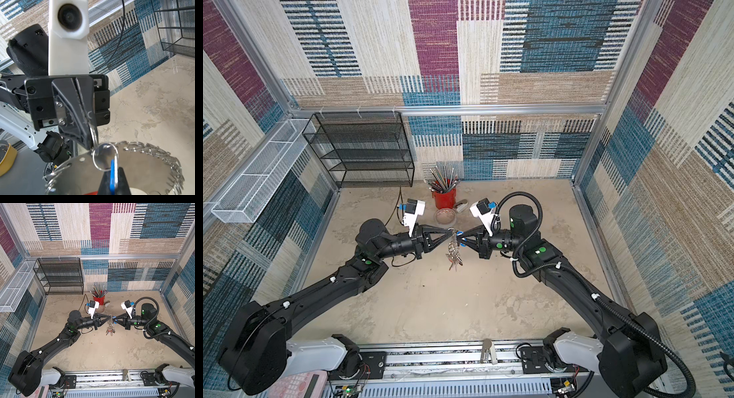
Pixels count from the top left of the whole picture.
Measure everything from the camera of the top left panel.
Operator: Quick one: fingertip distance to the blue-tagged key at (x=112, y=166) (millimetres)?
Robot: roughly 11 mm
